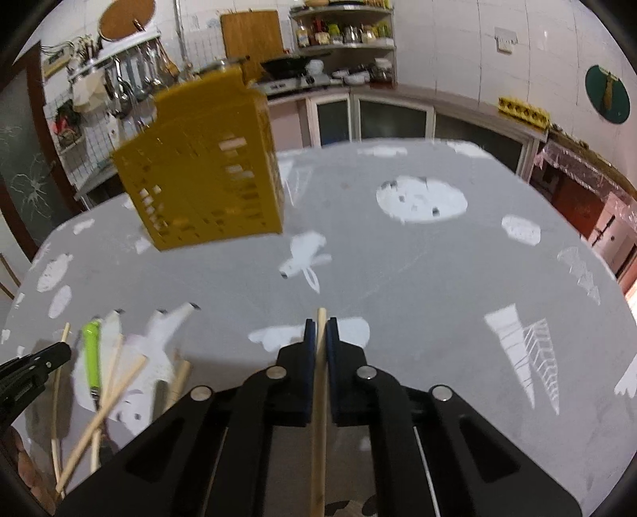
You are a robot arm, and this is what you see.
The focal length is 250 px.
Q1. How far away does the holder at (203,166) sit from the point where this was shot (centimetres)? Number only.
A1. 18.1

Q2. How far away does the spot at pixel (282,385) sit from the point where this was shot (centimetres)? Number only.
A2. 6.7

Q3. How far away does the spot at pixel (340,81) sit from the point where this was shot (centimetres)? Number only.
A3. 134.8

